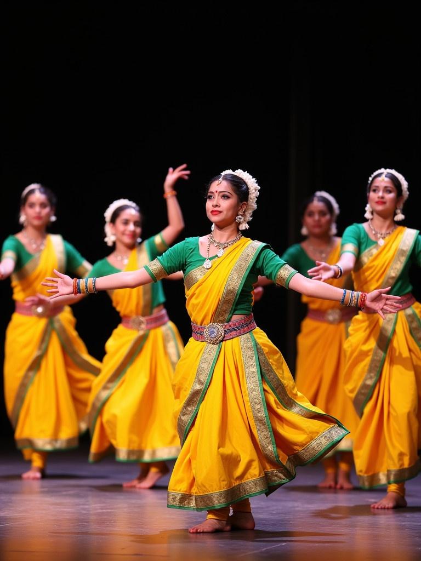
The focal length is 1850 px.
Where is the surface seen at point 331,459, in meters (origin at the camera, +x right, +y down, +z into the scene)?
(0.62, 0.92, 9.52)

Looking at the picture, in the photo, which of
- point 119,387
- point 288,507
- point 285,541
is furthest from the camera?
point 119,387

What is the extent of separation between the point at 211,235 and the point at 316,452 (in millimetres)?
960

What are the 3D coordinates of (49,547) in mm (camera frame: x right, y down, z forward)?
(-514, 852, 5910)

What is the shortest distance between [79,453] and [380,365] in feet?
14.7

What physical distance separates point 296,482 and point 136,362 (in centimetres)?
106

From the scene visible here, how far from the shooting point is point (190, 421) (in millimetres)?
6754

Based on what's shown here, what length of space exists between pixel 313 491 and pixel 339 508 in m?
1.14

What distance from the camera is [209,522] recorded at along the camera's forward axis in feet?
21.6

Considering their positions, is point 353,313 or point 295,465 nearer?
point 295,465

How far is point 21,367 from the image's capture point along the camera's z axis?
10.3 meters

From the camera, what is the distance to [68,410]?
10.3 m

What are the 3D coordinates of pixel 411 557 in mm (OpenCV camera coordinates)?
(609, 837, 5590)

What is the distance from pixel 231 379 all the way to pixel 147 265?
592mm

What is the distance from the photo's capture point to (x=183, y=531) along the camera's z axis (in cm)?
666

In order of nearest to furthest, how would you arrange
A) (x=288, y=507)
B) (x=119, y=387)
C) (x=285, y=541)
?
(x=285, y=541), (x=288, y=507), (x=119, y=387)

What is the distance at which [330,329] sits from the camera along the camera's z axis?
32.9 ft

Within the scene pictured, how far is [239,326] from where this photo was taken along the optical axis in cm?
683

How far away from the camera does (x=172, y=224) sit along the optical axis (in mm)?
9578

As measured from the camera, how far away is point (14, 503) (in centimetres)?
791

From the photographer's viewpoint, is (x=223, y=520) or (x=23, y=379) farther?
(x=23, y=379)

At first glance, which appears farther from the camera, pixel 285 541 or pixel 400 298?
pixel 400 298

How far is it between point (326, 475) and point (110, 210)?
1.85m
